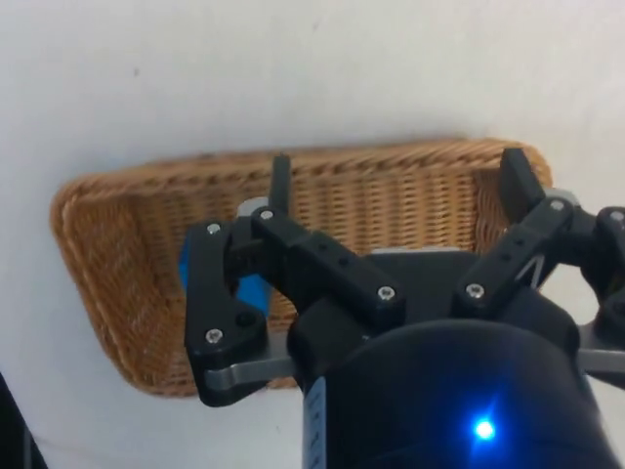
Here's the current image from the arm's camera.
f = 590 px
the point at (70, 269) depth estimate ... 37.4 centimetres
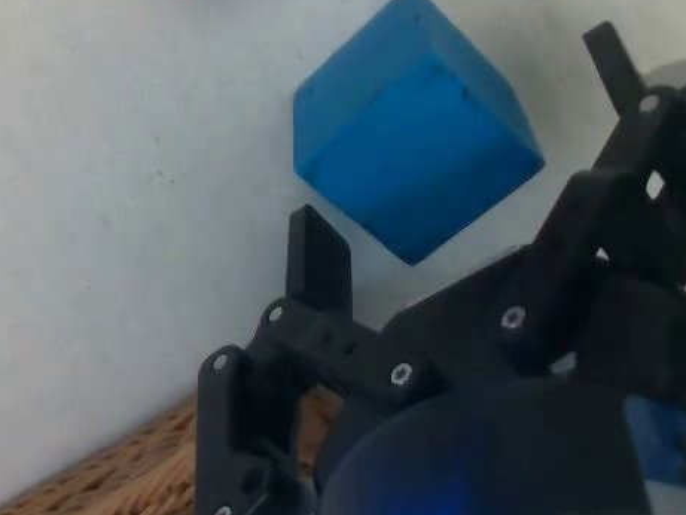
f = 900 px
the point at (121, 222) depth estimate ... 30.7 centimetres
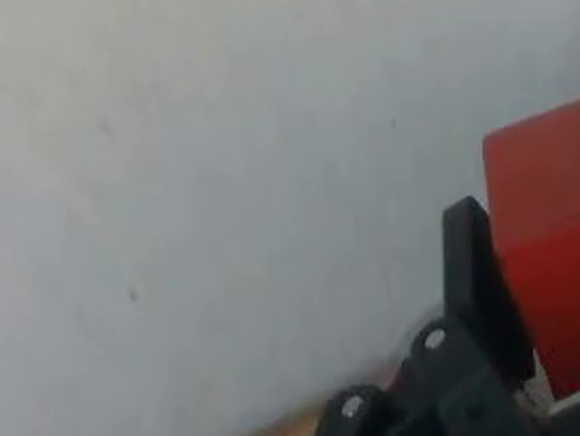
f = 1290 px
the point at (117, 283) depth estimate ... 50.0 centimetres
